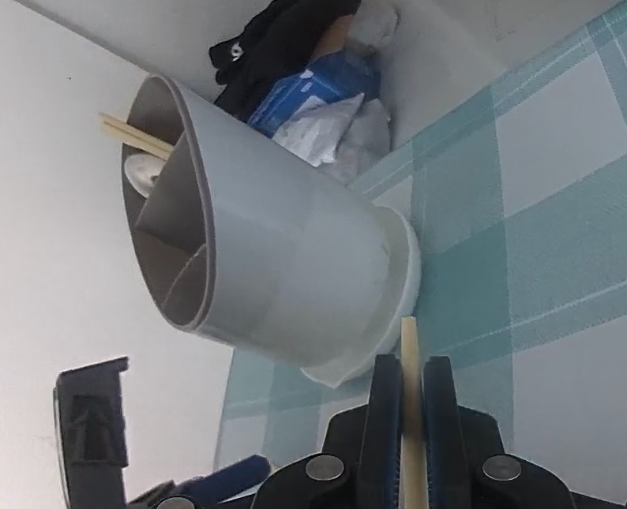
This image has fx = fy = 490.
Query: Report the depth value at the holder @ column 274, row 256.
(a) 22.0 cm
(b) 45.0 cm
(c) 92.3 cm
(d) 188.9 cm
Result: a
Query: What distance is the single chopstick @ column 415, row 485 from the camera at?
(a) 10.4 cm
(b) 44.8 cm
(c) 21.6 cm
Result: a
Query: If I'm looking through this camera, how far away is the surface at column 193, row 461?
(a) 62.8 cm
(b) 36.3 cm
(c) 108.9 cm
Result: c
Query: whats closer to the camera the surface at column 171, row 366 or the surface at column 617, row 90
(a) the surface at column 171, row 366
(b) the surface at column 617, row 90
Result: b
Query: Which is more close to camera, the surface at column 459, row 305 or the surface at column 303, row 405?
(a) the surface at column 459, row 305
(b) the surface at column 303, row 405
Result: a
Query: Is distance camera to the surface at column 348, row 355 smaller than 19 cm?
(a) No
(b) Yes
Result: a
Query: Does the surface at column 307, row 247 lie beyond 30 cm of the camera?
(a) Yes
(b) No
Result: b
